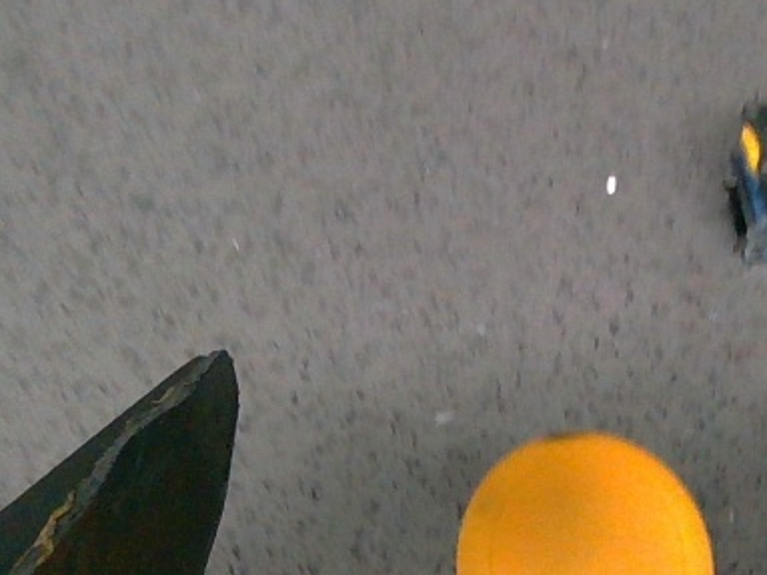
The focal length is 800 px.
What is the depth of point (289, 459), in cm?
19.7
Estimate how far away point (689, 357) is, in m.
0.211
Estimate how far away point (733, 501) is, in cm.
18.9
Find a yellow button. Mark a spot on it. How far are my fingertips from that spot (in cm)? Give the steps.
Where the fingertips would meet: at (549, 370), depth ≈ 10.2 cm
Yellow button: at (585, 545), depth ≈ 11.6 cm
Ahead = object depth − fingertip depth = 11.6 − 10.2 = 1.4 cm
Right of the fingertips ≈ 0.7 cm
Down from the fingertips ≈ 2.9 cm
Distance = √(ahead² + right² + down²) = √(1.4² + 0.7² + 2.9²) = 3.3 cm
